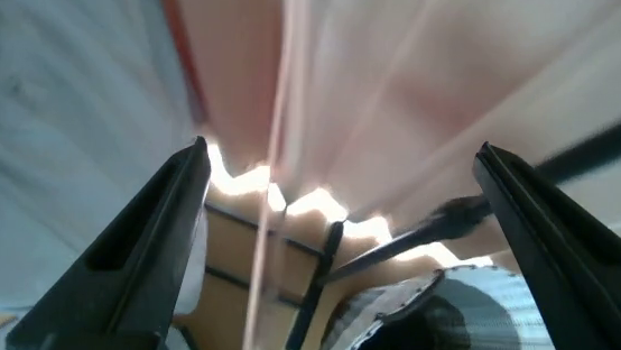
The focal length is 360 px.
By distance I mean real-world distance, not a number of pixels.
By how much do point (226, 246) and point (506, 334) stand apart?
0.705 m

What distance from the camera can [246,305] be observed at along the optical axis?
988 mm

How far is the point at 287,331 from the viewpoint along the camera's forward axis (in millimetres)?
983

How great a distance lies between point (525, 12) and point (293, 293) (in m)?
0.869

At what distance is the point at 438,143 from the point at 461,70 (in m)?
0.168

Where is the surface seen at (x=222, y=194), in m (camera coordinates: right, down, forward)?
(-0.250, 0.056, 1.048)

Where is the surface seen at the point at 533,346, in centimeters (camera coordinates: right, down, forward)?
(44.5, 34.2, 72.1)

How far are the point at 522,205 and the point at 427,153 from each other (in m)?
0.489

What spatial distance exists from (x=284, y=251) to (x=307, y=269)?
0.083 meters

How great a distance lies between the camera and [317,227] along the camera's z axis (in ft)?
3.469

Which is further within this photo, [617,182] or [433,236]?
[617,182]

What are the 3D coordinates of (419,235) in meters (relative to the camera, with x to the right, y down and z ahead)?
(0.113, 0.062, 0.378)

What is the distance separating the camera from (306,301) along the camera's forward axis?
3.203 ft

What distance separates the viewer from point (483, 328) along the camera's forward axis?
0.810 m

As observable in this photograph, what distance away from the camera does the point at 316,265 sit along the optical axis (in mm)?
1014

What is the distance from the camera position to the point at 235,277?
3.285 ft

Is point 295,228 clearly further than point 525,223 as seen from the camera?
Yes

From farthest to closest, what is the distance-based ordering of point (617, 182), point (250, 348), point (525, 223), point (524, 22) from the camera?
point (250, 348)
point (617, 182)
point (524, 22)
point (525, 223)

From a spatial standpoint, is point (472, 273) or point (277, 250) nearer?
point (472, 273)

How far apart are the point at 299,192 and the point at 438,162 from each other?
1.351 feet

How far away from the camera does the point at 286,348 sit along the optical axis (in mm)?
963

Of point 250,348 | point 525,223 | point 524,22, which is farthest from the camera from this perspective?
point 250,348

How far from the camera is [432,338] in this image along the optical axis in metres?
0.918
